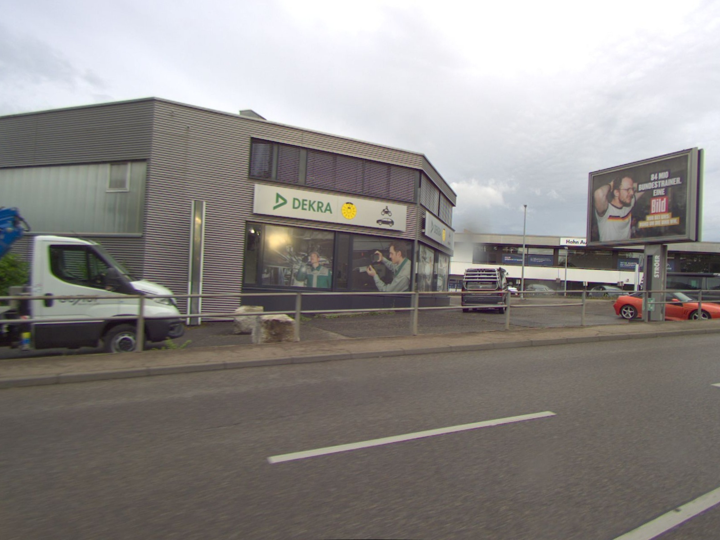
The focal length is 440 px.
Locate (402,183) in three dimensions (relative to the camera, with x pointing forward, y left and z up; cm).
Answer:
(1885, -181, 355)

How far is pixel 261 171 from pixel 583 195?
12.5 metres

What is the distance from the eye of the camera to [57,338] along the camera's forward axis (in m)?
7.66

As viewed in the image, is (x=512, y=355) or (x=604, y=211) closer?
(x=512, y=355)

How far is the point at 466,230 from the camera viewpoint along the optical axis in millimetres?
49063

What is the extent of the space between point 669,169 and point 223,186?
14.9 metres

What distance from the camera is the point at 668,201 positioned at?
46.7 feet

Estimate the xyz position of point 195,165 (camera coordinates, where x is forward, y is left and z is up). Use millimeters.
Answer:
(15105, 5528, 3366)

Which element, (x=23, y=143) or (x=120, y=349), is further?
(x=23, y=143)

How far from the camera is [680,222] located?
13950 mm

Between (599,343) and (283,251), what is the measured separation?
35.9 ft

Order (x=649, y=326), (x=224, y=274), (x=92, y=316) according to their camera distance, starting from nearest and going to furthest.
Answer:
(x=92, y=316) < (x=649, y=326) < (x=224, y=274)

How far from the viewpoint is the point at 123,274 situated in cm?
833

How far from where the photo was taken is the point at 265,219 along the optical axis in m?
16.0

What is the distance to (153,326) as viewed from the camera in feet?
27.3

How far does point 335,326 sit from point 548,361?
678 centimetres

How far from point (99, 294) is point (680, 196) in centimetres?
1573

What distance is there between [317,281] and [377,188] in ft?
16.9

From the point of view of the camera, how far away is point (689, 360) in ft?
24.3

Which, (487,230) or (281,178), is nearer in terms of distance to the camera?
(281,178)

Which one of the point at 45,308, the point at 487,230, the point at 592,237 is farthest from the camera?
the point at 487,230

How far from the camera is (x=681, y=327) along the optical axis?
11.1 meters

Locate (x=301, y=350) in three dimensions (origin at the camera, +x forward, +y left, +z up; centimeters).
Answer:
(723, 95, -125)
